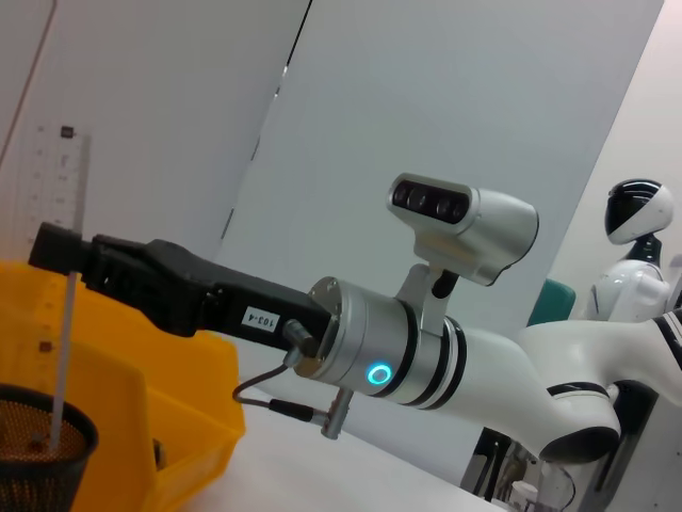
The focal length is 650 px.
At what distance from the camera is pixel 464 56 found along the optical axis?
30.72 inches

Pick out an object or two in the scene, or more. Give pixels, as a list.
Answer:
- clear ruler [59, 289]

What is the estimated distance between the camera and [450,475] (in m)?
0.78

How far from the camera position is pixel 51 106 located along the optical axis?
494mm

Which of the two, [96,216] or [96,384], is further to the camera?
[96,216]

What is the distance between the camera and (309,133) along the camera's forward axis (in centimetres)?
82.9

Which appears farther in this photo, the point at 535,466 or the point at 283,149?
the point at 535,466

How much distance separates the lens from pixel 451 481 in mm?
778

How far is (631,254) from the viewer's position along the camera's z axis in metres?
1.97

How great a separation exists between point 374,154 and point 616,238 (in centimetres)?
142.3

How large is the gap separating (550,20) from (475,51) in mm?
88

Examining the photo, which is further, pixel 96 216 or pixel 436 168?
pixel 436 168

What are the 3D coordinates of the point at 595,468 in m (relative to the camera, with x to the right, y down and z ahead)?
(0.751, 0.602, 1.880)

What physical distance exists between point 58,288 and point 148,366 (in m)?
0.10

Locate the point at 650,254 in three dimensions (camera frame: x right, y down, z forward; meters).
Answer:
(0.922, -0.013, 1.905)

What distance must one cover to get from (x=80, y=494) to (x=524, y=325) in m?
0.53

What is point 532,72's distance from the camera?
29.94 inches

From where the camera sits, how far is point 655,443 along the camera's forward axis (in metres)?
1.77
